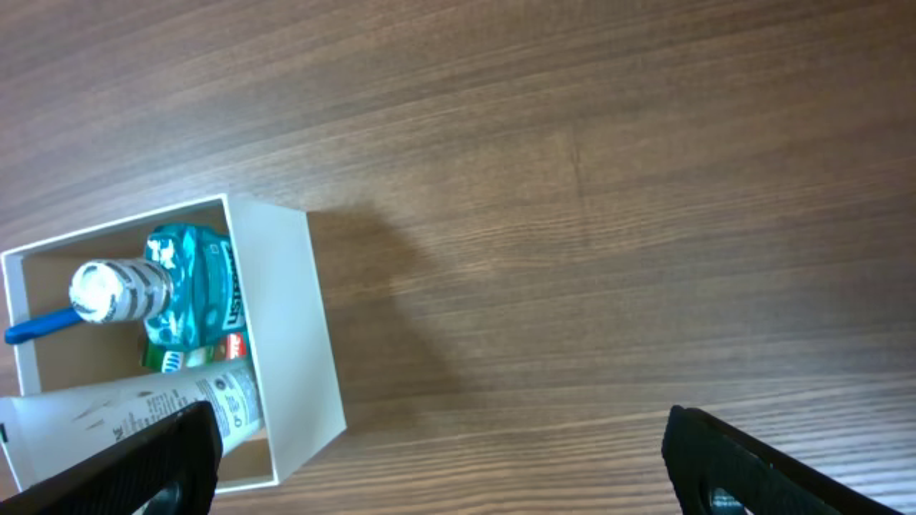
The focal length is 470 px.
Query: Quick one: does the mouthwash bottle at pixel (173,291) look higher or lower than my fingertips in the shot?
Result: higher
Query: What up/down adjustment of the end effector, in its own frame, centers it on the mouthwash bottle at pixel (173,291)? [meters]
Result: down 0.053
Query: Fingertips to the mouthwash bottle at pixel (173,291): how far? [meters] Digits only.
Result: 0.224
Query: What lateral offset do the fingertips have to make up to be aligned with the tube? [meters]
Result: left 0.174
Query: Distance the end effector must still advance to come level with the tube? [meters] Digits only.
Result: 0.081
